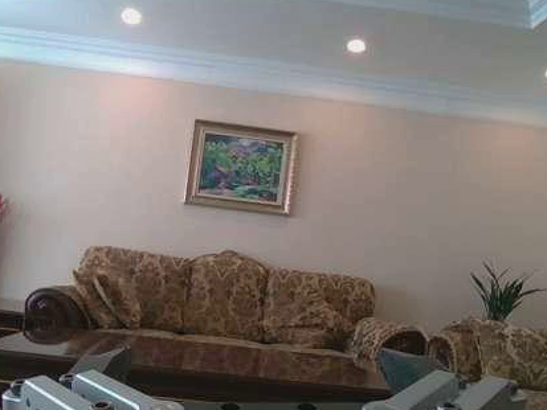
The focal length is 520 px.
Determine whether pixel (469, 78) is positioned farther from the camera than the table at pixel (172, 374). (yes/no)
Yes.

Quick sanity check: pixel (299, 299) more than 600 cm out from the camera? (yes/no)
No.

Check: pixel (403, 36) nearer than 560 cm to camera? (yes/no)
Yes.

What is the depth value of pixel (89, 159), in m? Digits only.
3.751

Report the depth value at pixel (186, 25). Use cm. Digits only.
356.9

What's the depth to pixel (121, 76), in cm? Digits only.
387.2

